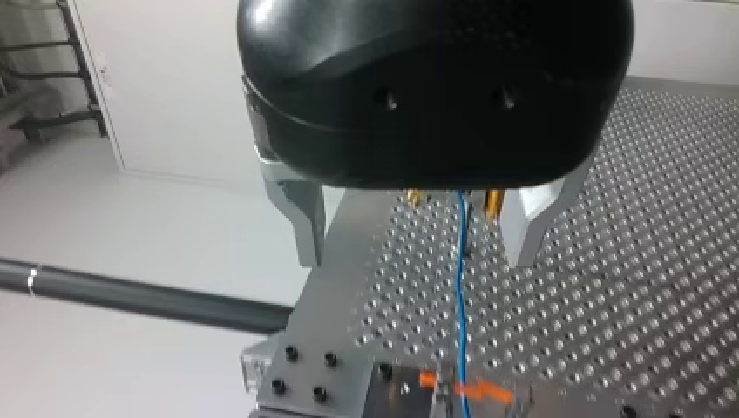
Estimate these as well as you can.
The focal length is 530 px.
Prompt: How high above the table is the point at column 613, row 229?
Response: 0.000 meters

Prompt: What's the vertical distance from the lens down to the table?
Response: 0.323 meters

